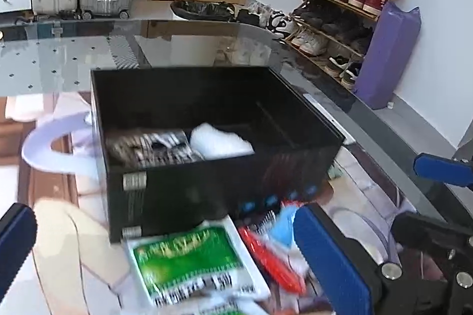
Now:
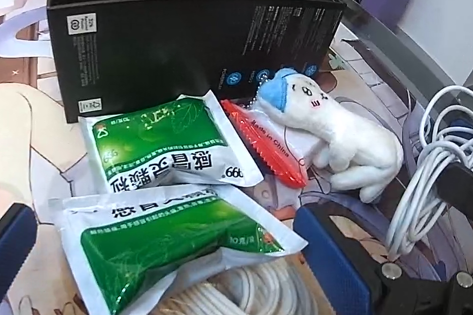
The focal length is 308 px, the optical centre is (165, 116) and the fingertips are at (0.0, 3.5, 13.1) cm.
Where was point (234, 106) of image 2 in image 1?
[249, 231]
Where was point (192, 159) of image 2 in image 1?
[216, 280]
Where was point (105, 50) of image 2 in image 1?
[150, 196]
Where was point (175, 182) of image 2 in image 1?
[203, 294]
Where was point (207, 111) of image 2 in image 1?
[227, 237]
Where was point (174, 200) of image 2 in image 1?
[206, 311]
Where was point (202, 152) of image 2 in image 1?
[224, 274]
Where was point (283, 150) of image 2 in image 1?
[286, 266]
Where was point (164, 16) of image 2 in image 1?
[200, 174]
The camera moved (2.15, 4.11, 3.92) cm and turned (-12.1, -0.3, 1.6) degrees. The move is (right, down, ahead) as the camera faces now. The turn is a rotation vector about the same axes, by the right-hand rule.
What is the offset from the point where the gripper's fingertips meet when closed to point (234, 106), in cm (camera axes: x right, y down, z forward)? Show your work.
Same point in image 1: (249, 231)
Lens distortion: too large to triangulate
Estimated depth ≈ 16.9 cm
Right of the camera = (x − centre x) × depth / focal length = (234 − 165) × 16.9 / 308 = 3.8 cm
Down from the camera = (y − centre y) × depth / focal length = (106 − 116) × 16.9 / 308 = -0.5 cm
From the fingertips = (right, down, depth) − fingertips = (3.8, -0.5, 16.9) − (0.0, 3.5, 13.1) = (3.8, -4.0, 3.8) cm
Would closing now pinch that exact spot? no
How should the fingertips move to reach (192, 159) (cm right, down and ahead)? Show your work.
Same point in image 1: (216, 280)
Lens distortion: too large to triangulate
Estimated depth ≈ 13.9 cm
Right of the camera = (x − centre x) × depth / focal length = (192 − 165) × 13.9 / 308 = 1.2 cm
Down from the camera = (y − centre y) × depth / focal length = (159 − 116) × 13.9 / 308 = 1.9 cm
From the fingertips = (right, down, depth) − fingertips = (1.2, 1.9, 13.9) − (0.0, 3.5, 13.1) = (1.2, -1.6, 0.8) cm
Would closing now pinch that exact spot? maybe
